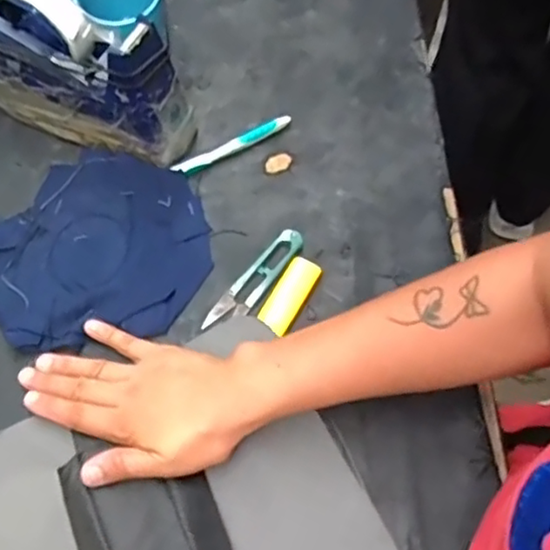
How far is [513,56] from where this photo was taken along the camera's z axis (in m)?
1.111

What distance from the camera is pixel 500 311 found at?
369 millimetres

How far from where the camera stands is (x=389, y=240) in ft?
1.680

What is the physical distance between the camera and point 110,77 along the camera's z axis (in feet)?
1.548

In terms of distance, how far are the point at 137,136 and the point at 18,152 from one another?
0.123m

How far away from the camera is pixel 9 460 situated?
1.442ft

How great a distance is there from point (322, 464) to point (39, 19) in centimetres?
39.0

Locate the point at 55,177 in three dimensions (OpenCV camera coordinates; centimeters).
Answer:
(-18.4, -8.2, 53.2)

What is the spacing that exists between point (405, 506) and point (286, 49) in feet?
1.363

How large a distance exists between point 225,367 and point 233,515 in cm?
9.6

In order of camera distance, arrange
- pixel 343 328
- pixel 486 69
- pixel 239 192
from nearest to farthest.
pixel 343 328, pixel 239 192, pixel 486 69

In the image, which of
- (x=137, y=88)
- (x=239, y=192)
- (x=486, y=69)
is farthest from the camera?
(x=486, y=69)

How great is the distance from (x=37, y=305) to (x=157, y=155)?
156mm

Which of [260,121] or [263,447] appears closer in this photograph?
[263,447]

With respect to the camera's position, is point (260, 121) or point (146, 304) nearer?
point (146, 304)

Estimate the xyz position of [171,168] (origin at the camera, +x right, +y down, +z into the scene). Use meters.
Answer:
(-0.088, -0.090, 0.539)

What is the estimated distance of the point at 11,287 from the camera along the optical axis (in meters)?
0.493

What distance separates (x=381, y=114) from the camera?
1.900 feet

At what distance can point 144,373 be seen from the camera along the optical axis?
43.8 cm

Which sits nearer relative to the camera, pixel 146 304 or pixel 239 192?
pixel 146 304

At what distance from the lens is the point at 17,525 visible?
0.419 m

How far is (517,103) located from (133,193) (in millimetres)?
932

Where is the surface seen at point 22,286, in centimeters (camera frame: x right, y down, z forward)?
(-19.6, 0.9, 49.3)
